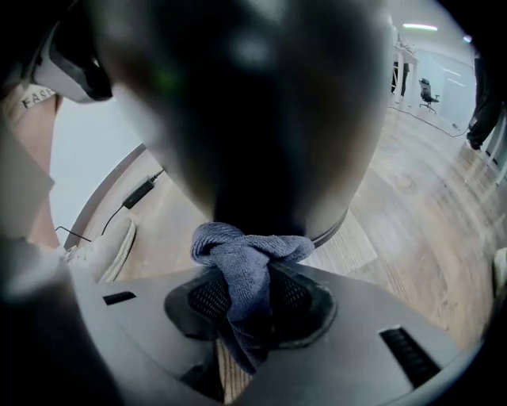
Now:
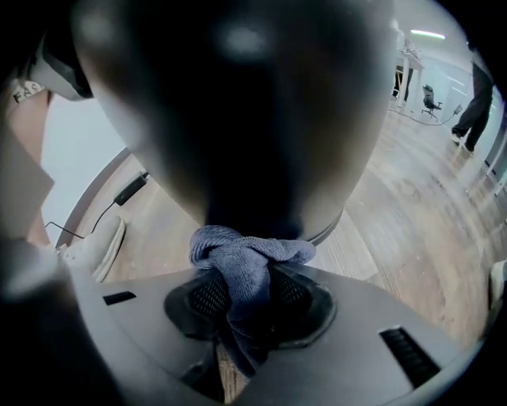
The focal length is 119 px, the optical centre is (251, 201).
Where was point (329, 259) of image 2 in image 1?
[334, 248]
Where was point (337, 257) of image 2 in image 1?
[341, 245]
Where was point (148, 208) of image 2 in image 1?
[158, 210]
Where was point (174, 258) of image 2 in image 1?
[187, 255]
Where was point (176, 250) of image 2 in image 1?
[189, 247]
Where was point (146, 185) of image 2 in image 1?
[154, 189]
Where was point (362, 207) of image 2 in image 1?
[362, 200]
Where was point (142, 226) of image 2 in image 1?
[153, 227]
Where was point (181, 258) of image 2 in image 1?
hidden
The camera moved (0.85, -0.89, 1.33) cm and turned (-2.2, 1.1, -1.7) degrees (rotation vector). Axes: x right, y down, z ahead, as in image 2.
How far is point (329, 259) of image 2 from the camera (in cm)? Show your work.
In image 1: (334, 248)
Lens distortion: too large to triangulate
Depth by eye ≈ 10.0 cm
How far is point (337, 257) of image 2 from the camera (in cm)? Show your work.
In image 1: (341, 245)
Lens distortion: too large to triangulate
Depth by eye ≈ 9.9 cm
